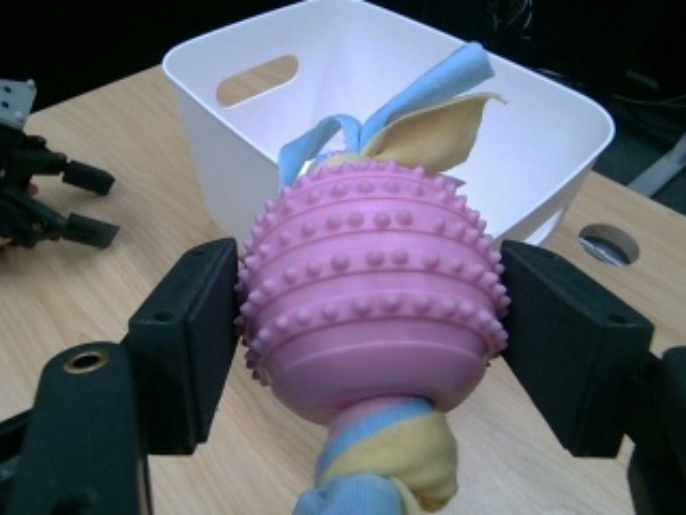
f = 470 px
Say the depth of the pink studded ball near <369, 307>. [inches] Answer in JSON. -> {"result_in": 3.0}
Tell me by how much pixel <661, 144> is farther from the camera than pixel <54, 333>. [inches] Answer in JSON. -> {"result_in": 50.4}
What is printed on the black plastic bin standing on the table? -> The bin on the table is white rather than black, and no print is visible on it.
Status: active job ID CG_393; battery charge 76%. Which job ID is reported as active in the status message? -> The active job ID is CG_393.
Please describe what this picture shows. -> A pink studded ball with blue and yellow fabric strips is held between two black gripper fingers in front of a white bin on a wooden table, with part of another black gripper visible at the left.
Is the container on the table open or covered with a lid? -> The container is open at the top, with no lid on it.
